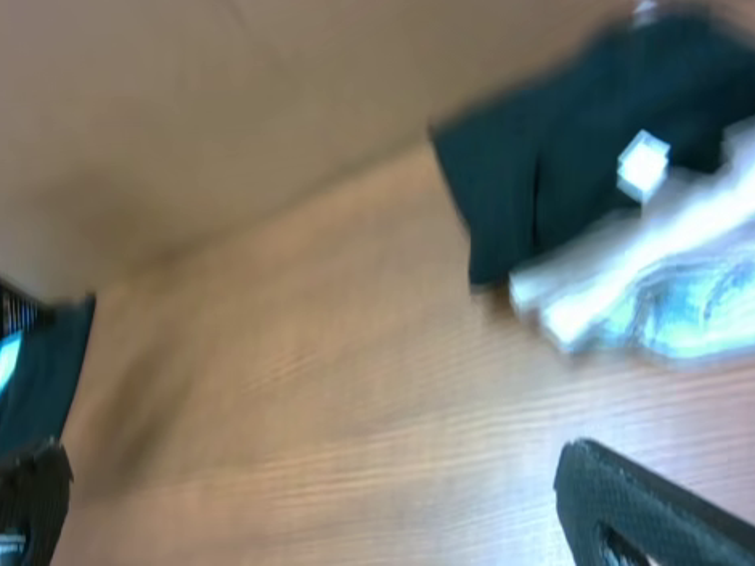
> how far up or down should you move the gripper, in its own frame, to line up on the cloth at column 672, row 77? In meters, please.
up: 0.044 m
> How far is the cloth at column 672, row 77 displaced sideways from the gripper fingers? In meters, please.
right: 0.270 m
> What is the forward (approach-axis) distance from the jaw tips to the cloth at column 672, row 77? In meters, please.
0.347 m
